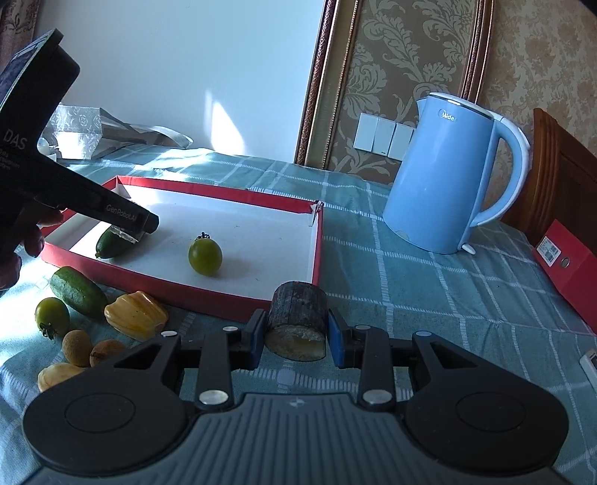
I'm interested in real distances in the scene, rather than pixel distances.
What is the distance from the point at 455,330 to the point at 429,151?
25.1 centimetres

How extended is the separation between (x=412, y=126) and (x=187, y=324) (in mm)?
633

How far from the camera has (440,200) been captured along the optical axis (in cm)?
36.3

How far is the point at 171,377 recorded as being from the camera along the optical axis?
0.069 metres

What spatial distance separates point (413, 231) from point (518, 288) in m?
0.214

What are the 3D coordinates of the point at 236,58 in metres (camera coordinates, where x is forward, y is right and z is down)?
(0.606, -0.159, -0.504)

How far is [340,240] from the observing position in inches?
14.59

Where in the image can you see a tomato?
(52, 315)

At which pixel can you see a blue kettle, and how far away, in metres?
[443, 183], 0.354 metres

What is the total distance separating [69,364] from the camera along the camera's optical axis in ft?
0.461

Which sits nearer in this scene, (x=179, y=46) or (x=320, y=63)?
(x=320, y=63)

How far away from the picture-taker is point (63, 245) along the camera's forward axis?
25.2 centimetres

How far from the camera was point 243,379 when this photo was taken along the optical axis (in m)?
0.186

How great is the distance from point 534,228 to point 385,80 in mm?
554

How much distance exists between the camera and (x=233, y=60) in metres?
0.611

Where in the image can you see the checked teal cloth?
(428, 298)

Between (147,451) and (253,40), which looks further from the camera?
(253,40)

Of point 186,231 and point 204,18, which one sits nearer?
point 186,231

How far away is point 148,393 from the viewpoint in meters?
0.052

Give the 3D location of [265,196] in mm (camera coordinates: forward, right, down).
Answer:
(366, -40, -69)
